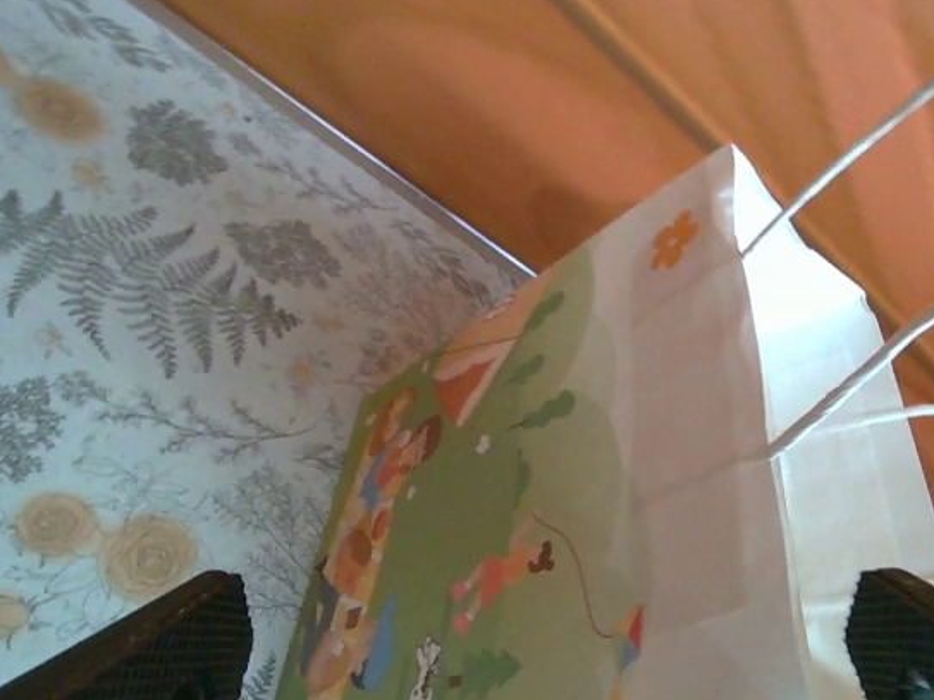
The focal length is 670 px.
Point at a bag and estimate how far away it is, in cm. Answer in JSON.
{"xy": [618, 506], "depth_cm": 21.3}
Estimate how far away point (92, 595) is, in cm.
28.4
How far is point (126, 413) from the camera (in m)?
0.32
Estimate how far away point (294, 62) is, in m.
0.50
